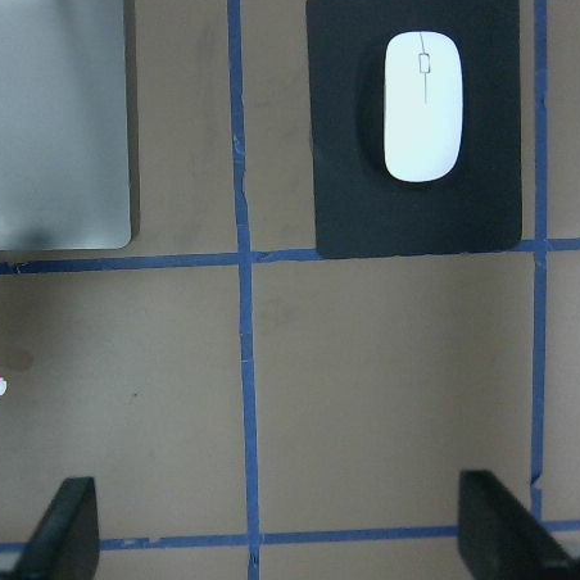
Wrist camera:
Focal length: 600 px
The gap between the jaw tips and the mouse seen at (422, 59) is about 379 millimeters.
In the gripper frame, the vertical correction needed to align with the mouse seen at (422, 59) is 183 millimeters up.
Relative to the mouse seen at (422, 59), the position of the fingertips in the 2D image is lower.
